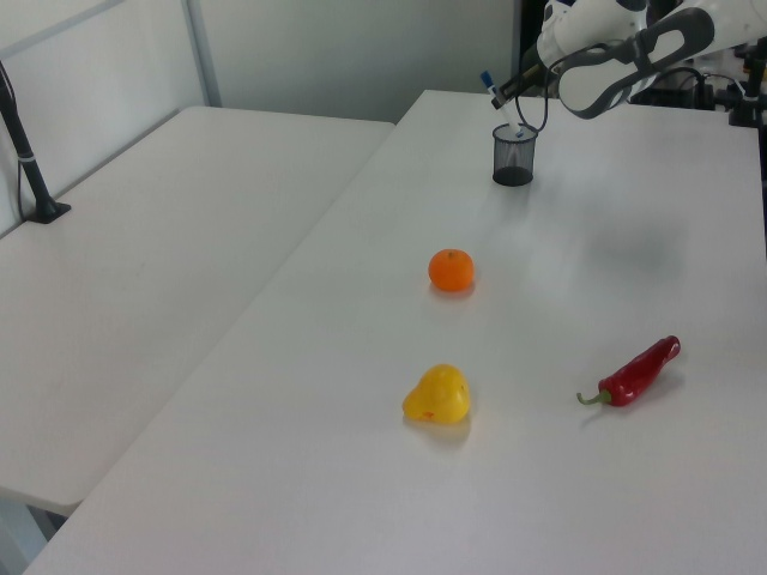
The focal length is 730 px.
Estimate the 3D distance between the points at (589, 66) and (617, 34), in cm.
10.0
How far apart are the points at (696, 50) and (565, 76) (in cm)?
19.8
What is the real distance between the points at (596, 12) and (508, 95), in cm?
23.1
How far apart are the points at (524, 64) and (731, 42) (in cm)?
38.5
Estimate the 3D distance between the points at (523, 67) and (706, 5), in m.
0.377
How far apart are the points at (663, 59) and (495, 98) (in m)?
0.426
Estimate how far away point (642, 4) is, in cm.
111.8
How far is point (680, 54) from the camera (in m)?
1.002
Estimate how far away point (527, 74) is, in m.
1.294
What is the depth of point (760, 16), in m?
0.941
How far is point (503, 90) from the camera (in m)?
1.321
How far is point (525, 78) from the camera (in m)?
1.303
